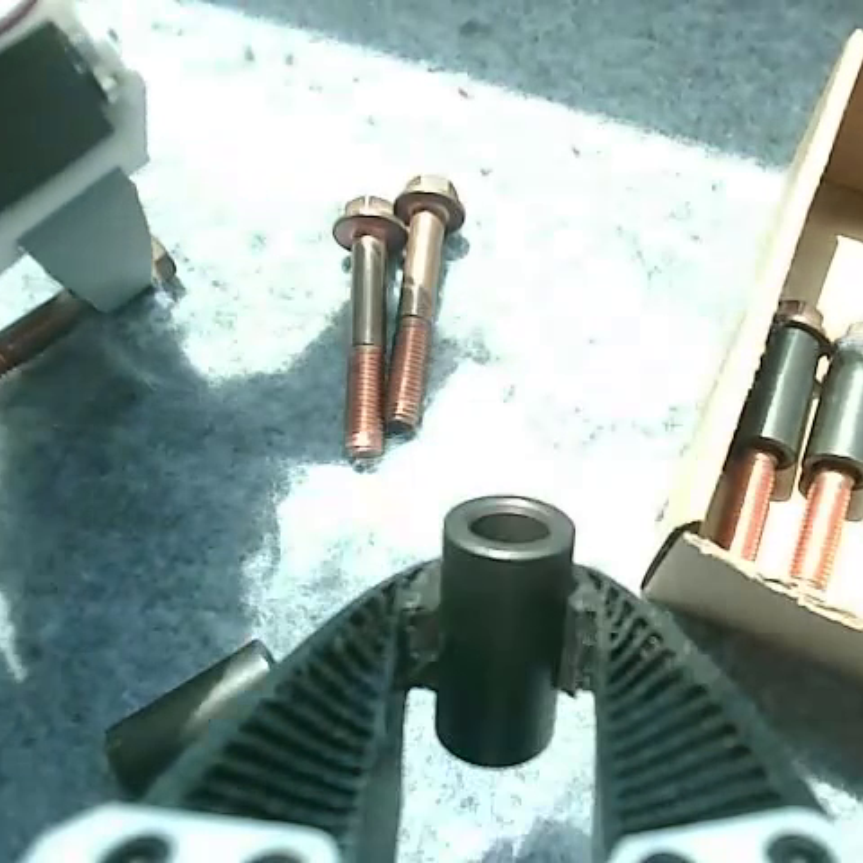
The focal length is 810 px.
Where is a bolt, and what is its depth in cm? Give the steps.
Location: (430, 207)
Edge pixels: (420, 420), (431, 176)
Apparent size = sqrt((431 - 420)**2 + (420 - 176)**2) = 244 px
True size ~ 7.0 cm
Distance from the camera = focal length * true size / apparent size = 810 * 7.0 / 244 = 23.2 cm
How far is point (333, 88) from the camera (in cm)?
26.2
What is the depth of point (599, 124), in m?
0.26
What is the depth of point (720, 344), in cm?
22.8
